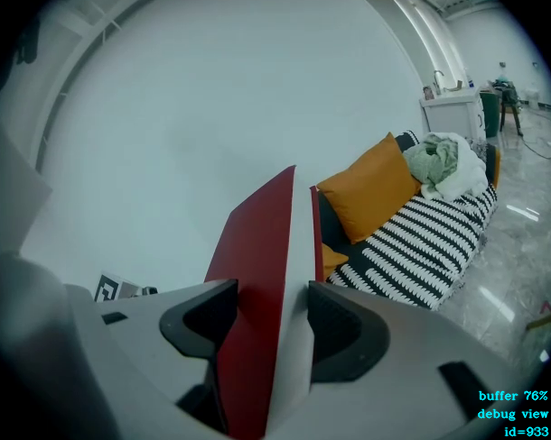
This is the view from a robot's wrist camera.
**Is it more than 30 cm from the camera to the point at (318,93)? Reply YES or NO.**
YES.

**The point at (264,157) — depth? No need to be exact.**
The camera depth at the point at (264,157) is 65 cm.

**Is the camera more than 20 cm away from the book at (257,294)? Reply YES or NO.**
NO.

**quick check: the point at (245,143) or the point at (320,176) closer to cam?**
Of the point at (245,143) and the point at (320,176), the lower depth value goes to the point at (245,143).

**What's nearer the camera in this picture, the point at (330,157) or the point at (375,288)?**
Between the point at (330,157) and the point at (375,288), the one that comes first in depth is the point at (375,288).

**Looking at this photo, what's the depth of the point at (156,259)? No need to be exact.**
Looking through the camera, the point at (156,259) is about 75 cm away.

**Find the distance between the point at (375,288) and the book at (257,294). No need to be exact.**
A straight line from the point at (375,288) to the book at (257,294) would be 56 cm long.

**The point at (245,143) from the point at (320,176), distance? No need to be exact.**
In the real scene, the point at (245,143) and the point at (320,176) are separated by 44 cm, point to point.

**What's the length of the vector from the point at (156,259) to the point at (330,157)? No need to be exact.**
The Euclidean distance from the point at (156,259) to the point at (330,157) measures 128 cm.

